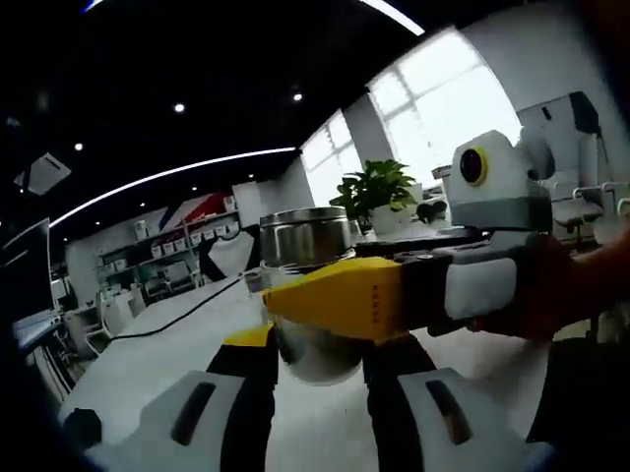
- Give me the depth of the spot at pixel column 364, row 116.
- 265.9 centimetres
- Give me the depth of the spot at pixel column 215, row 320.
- 39.9 centimetres
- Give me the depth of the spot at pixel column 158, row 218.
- 402.8 centimetres
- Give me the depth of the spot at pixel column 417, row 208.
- 87.0 centimetres
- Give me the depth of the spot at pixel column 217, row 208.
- 476.3 centimetres
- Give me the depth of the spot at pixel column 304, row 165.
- 441.4 centimetres
